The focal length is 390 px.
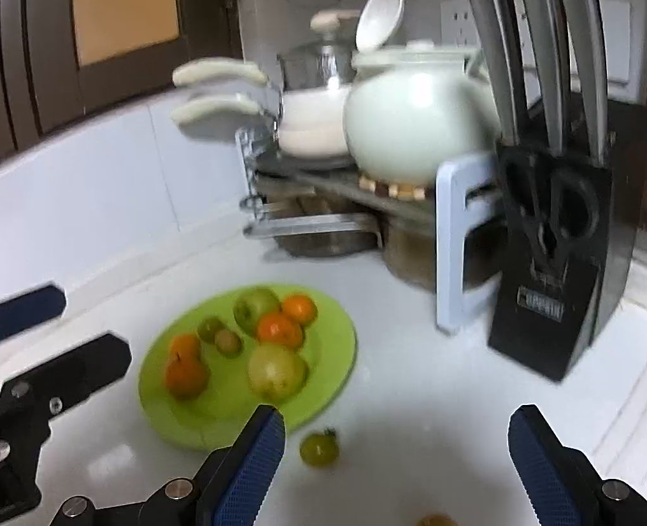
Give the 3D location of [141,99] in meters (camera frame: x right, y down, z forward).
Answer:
(-0.294, -0.257, 0.531)

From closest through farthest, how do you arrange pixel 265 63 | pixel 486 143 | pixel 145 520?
1. pixel 145 520
2. pixel 486 143
3. pixel 265 63

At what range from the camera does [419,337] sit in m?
0.36

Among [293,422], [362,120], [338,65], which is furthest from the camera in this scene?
[338,65]

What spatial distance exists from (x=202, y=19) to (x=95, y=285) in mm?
443

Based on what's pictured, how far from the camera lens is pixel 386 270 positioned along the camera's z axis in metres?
0.48

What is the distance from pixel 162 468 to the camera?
27.2 cm

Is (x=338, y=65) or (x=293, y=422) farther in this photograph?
(x=338, y=65)

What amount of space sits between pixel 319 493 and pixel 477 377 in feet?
0.54

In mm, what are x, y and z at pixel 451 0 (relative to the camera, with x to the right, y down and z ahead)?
(145, -349, 411)

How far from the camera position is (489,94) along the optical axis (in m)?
0.29

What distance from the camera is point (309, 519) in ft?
0.73

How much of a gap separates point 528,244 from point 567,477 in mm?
241

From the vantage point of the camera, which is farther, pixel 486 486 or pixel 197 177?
pixel 197 177

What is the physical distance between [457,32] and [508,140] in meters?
0.30

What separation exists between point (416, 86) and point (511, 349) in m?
0.24

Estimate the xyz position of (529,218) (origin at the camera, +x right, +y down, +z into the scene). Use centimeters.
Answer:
(14.0, -3.3, 24.3)

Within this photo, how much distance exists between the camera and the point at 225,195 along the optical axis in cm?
61.5

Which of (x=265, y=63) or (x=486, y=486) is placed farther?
(x=265, y=63)

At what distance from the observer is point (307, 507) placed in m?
0.23

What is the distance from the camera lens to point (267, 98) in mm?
581

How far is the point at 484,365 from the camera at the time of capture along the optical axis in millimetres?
315

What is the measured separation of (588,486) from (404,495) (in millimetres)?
198
